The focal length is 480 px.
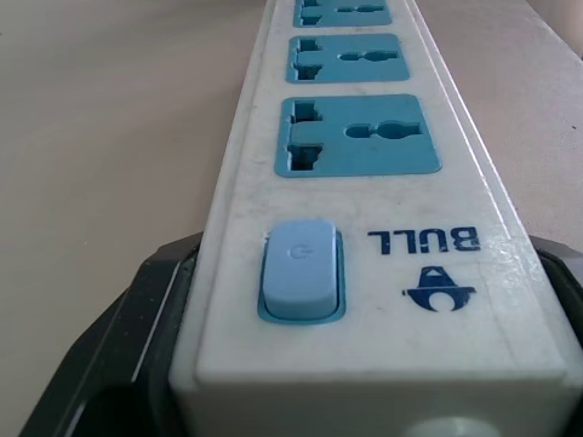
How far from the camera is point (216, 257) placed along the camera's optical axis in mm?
76

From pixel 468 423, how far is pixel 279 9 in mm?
156

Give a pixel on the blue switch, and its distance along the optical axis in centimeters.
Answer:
[302, 271], 6.9 centimeters

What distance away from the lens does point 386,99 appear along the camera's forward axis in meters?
0.111

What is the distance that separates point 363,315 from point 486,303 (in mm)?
17

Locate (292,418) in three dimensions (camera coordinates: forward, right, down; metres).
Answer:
(0.065, 0.000, 0.027)

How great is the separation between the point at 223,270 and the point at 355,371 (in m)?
0.025

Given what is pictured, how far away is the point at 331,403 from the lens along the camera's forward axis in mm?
63

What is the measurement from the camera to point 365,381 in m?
0.061

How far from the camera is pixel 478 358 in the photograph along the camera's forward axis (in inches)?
2.39

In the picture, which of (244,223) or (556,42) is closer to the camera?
(244,223)

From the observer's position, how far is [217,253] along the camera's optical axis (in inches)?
3.01

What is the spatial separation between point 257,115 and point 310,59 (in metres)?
0.033

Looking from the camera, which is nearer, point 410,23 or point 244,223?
point 244,223

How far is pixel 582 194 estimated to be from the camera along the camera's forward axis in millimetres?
134

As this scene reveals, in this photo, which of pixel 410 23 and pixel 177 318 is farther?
pixel 410 23

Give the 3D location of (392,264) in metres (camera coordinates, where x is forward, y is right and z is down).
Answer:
(0.072, 0.015, 0.007)

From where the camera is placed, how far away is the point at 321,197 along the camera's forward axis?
8.5 centimetres
